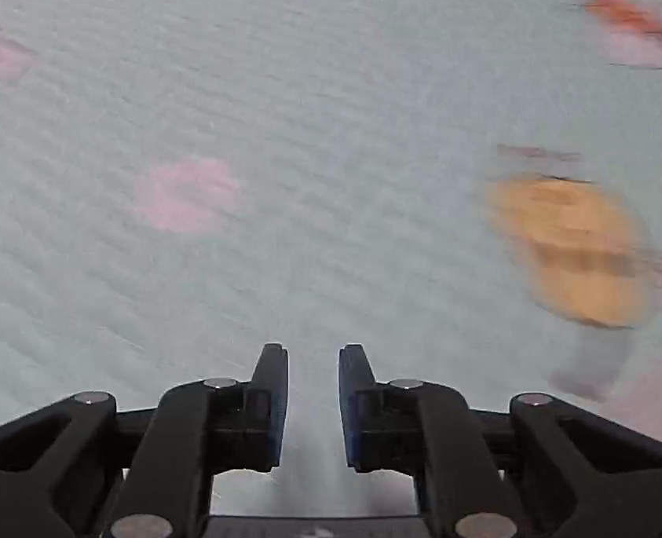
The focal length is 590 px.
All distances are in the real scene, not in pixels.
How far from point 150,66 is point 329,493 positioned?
272 millimetres

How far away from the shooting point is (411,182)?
28.4cm

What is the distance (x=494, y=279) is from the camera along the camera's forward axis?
24.9 centimetres

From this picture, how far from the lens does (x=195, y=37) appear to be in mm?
358

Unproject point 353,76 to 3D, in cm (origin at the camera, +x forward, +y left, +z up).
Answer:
(33.8, -1.4, 11.5)

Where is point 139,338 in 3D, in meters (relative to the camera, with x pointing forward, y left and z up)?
(0.219, 0.074, -0.028)

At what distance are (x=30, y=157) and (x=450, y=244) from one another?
219mm

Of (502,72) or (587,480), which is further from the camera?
(502,72)

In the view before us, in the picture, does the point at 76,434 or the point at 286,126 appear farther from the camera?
the point at 286,126

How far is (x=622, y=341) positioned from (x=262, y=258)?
0.526ft

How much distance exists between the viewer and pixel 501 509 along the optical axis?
66 mm

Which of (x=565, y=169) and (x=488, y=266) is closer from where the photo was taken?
(x=488, y=266)

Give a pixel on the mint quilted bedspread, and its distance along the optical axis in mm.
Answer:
(276,86), 327 mm

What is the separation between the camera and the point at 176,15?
0.378 m

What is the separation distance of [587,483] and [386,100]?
0.286m

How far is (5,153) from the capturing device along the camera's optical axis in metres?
0.278

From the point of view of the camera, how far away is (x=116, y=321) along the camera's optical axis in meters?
0.223

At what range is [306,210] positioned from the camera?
0.879ft
